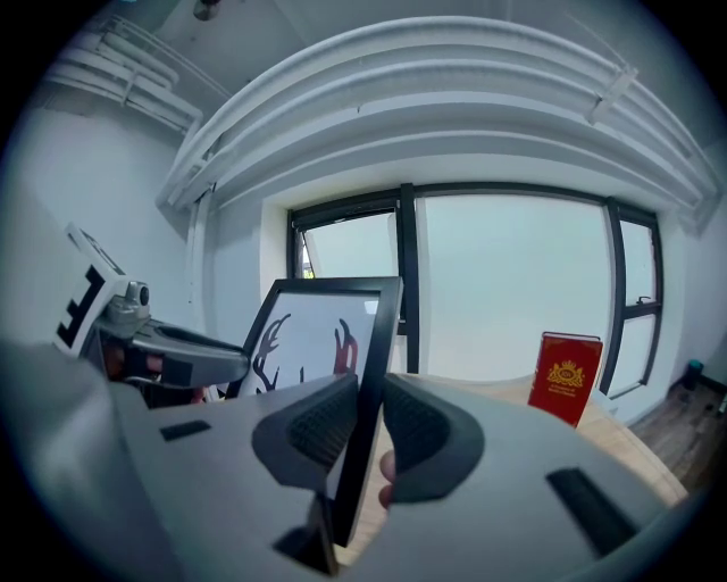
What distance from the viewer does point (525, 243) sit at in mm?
846

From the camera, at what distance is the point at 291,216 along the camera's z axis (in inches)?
49.45

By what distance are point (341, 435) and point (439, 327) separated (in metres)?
1.083

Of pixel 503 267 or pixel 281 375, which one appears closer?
pixel 281 375

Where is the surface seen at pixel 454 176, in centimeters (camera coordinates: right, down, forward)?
(52.1, -68.1, 85.6)

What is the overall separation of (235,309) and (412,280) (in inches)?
52.09

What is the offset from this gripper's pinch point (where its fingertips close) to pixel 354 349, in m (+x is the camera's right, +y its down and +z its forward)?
(-0.003, -0.008, 0.019)

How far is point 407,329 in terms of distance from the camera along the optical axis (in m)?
1.011

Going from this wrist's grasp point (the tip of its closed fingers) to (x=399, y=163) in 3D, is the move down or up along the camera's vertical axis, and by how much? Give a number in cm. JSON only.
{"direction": "up", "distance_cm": 70.9}

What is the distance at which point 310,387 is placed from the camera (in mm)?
81

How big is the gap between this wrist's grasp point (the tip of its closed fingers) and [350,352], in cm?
2.0

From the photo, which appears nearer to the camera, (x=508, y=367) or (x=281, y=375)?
(x=281, y=375)

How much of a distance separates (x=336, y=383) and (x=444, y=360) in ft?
3.789

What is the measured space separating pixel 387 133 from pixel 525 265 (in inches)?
44.63

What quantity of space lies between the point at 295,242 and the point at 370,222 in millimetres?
616

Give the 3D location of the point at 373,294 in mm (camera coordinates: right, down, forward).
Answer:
(4, 4, 140)

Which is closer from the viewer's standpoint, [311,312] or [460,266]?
[311,312]

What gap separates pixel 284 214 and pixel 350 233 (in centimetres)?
55.4

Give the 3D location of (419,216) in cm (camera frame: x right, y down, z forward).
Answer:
(33.6, -48.0, 104.5)

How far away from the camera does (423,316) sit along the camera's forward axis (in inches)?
42.19

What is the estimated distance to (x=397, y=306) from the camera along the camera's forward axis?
131 millimetres

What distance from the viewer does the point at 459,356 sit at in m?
1.001

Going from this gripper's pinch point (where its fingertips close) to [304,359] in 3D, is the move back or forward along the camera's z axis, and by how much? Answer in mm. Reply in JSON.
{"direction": "forward", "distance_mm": 25}

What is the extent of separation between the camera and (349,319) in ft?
0.447

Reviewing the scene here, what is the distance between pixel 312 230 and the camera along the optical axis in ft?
4.476

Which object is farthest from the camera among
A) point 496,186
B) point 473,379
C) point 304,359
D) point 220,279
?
point 220,279

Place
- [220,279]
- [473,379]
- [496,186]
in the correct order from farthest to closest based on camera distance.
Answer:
[220,279]
[473,379]
[496,186]
